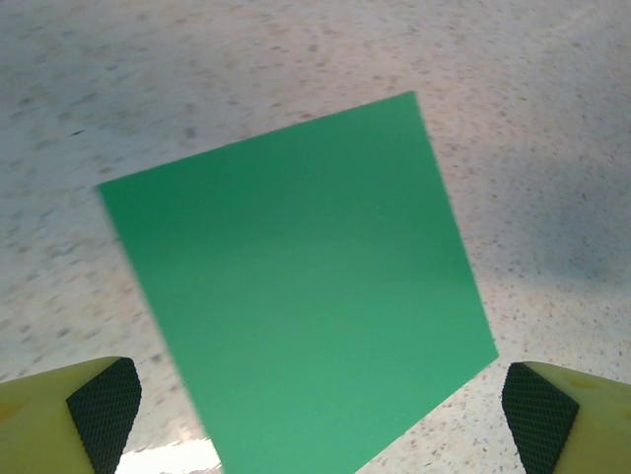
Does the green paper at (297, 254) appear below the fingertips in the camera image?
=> No.
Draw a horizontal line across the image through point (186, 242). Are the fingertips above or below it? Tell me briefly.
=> In the image, the fingertips are below point (186, 242).
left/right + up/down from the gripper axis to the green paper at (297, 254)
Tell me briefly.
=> You'd move 0.5in to the left and 1.1in down.
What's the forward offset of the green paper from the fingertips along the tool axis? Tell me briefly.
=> 4.3in in the pointing direction.
